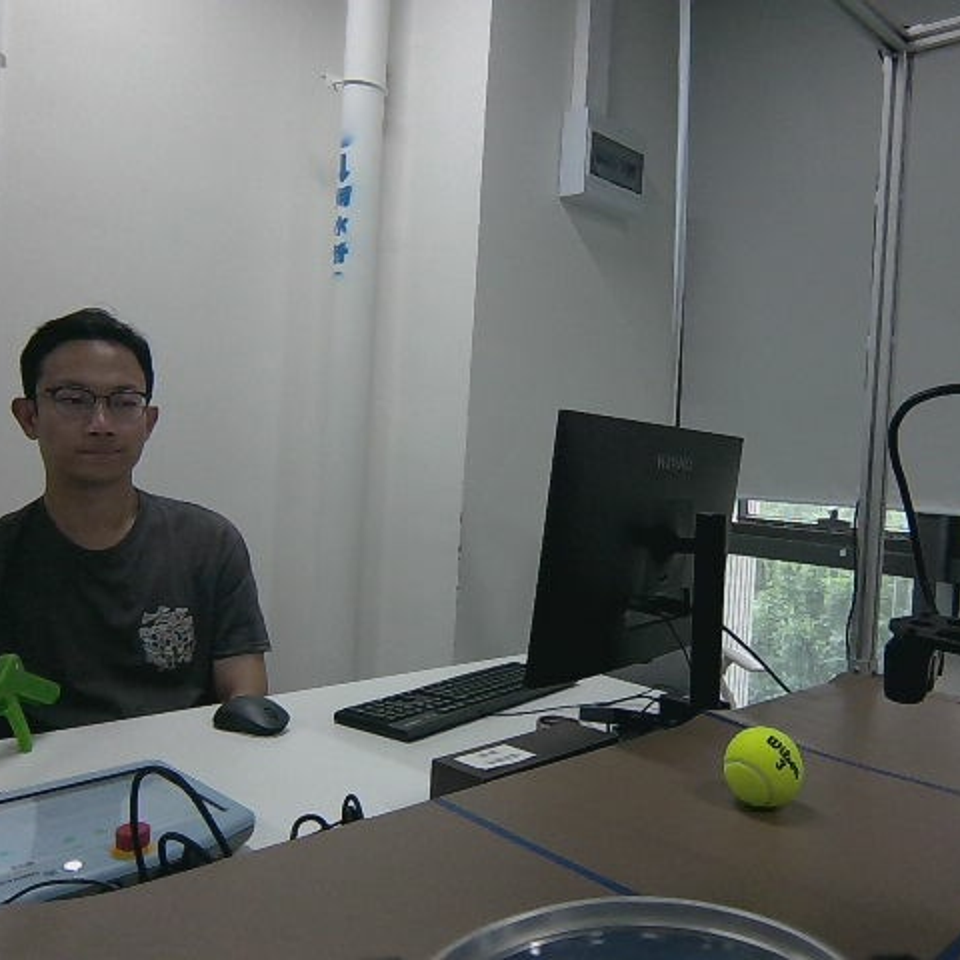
The real-world width of the tennis ball at (761,759) is close to 6.8 cm.
The monitor sits 117.0 cm from the camera.
